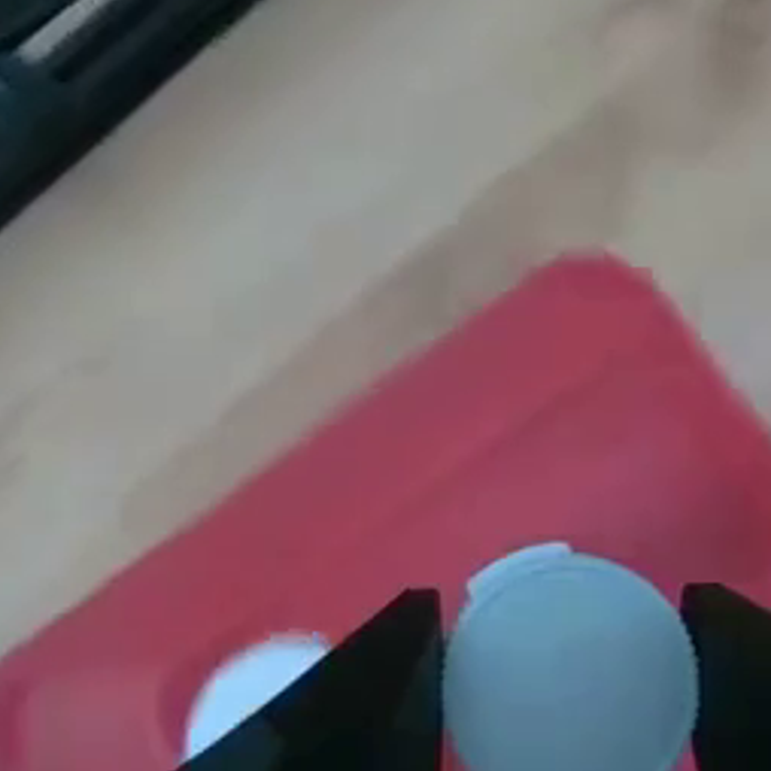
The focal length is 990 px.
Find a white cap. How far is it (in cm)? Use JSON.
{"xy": [569, 651], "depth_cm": 9.4}
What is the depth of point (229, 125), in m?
0.282
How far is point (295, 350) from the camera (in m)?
0.280
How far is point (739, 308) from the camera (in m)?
0.250
